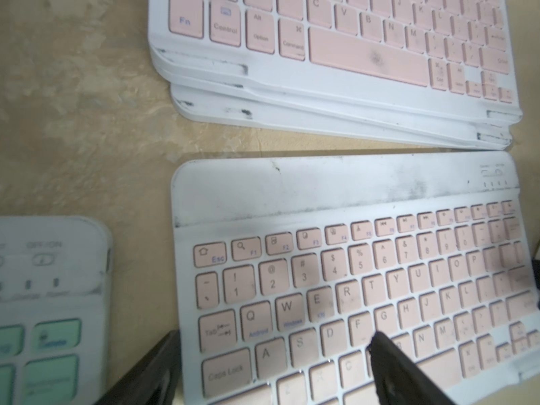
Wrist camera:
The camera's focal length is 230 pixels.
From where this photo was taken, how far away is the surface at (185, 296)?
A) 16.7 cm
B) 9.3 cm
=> B)
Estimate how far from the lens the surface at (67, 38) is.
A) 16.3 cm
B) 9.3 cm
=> B)
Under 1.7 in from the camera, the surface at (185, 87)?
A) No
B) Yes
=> A)
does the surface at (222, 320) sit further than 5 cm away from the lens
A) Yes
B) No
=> A)
